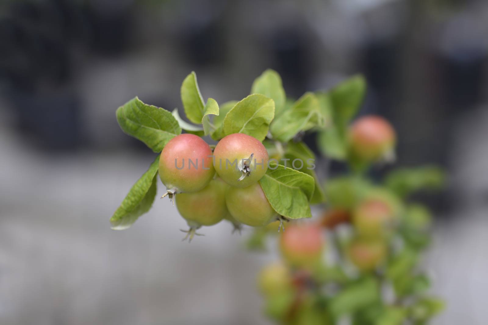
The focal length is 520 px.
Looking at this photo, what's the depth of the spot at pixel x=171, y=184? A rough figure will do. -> 0.24 m.
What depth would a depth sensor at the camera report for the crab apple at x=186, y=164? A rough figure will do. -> 0.24 m.
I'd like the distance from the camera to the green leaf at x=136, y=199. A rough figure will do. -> 0.26 m.
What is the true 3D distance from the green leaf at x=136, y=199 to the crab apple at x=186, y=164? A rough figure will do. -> 0.04 m.
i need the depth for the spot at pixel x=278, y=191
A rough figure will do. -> 0.26 m.
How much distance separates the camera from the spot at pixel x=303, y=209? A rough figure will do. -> 0.26 m.
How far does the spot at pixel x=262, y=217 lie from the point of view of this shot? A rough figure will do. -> 0.25 m.
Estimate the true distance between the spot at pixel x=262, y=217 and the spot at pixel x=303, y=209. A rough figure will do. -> 0.02 m.
